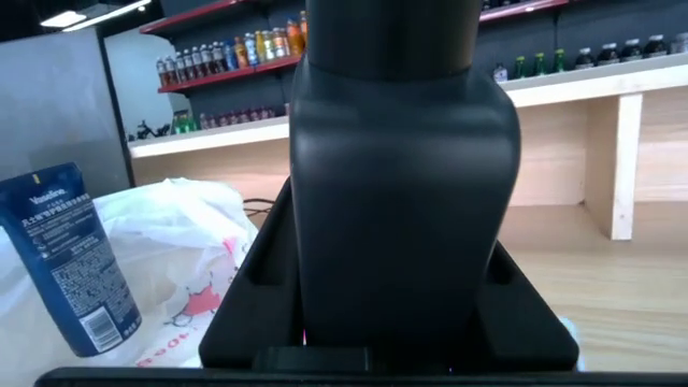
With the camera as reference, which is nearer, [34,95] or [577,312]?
[577,312]

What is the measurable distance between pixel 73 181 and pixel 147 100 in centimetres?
425.2

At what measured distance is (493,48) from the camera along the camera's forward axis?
1.572 m

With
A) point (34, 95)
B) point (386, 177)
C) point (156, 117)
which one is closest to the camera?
point (386, 177)

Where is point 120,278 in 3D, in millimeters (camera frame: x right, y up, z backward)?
(-225, -87, -354)

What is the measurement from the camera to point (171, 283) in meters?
0.425

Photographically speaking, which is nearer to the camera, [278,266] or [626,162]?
[278,266]

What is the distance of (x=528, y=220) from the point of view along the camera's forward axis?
46.0 centimetres

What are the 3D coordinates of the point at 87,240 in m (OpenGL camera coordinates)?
(-0.239, -0.044, -0.327)

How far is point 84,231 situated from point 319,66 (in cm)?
36.2

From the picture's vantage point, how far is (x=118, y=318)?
1.090 ft

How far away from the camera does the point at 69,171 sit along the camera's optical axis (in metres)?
0.334

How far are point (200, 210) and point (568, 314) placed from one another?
0.379 meters

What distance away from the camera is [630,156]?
361 mm

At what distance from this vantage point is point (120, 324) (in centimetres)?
33.2

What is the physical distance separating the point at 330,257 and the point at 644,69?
42.9 centimetres

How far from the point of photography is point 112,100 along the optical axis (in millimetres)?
586

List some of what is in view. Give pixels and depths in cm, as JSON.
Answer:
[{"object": "bag", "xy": [189, 232], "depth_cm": 41.7}, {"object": "black bottle", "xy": [403, 161], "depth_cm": 5.2}, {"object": "blue tube", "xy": [69, 268], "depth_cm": 30.2}]
